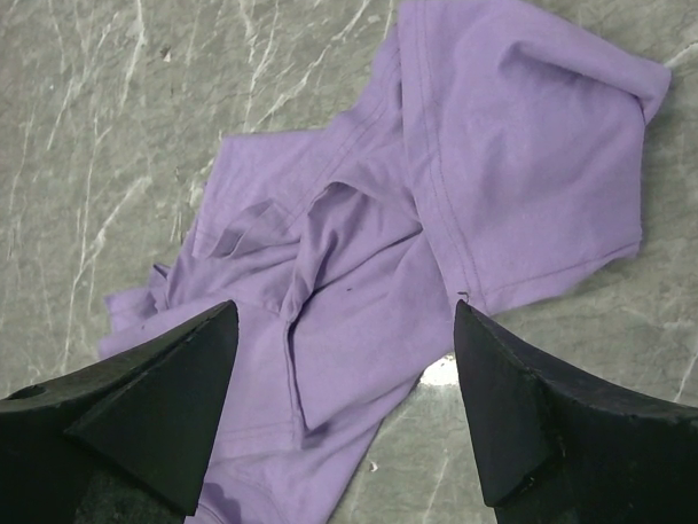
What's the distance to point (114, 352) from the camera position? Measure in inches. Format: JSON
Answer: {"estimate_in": 16.9}
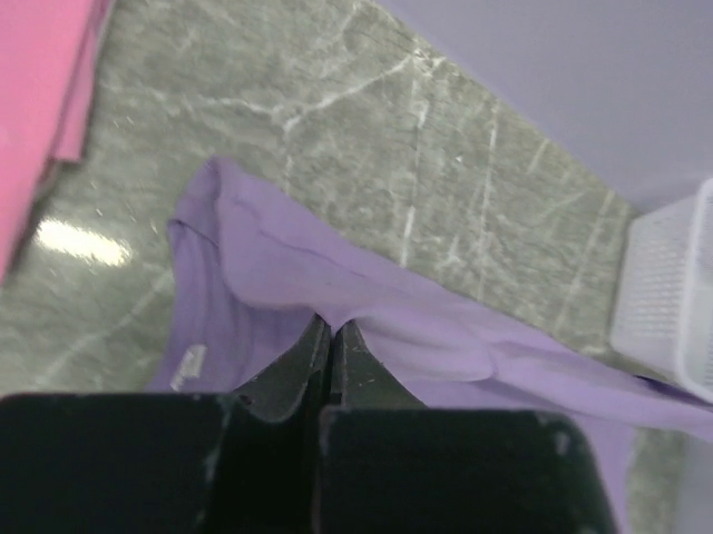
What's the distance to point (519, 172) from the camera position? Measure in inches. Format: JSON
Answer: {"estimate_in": 19.9}
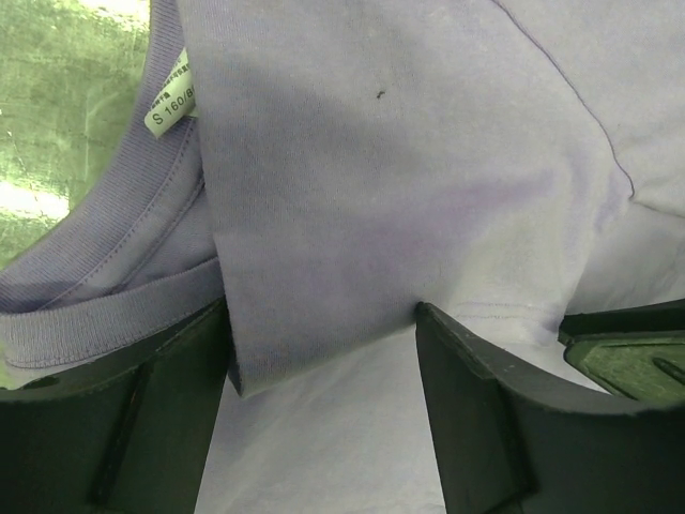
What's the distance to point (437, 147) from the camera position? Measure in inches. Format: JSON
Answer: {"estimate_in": 6.3}
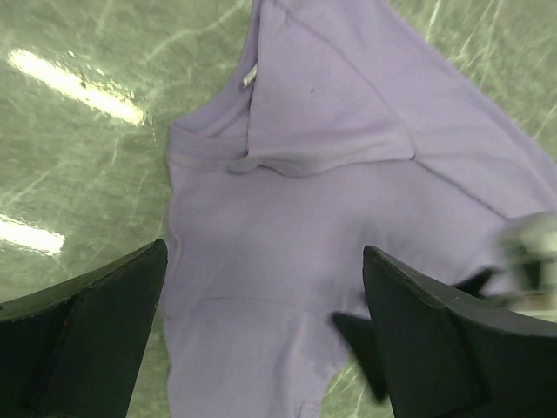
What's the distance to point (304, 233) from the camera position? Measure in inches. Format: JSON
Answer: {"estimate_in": 13.4}
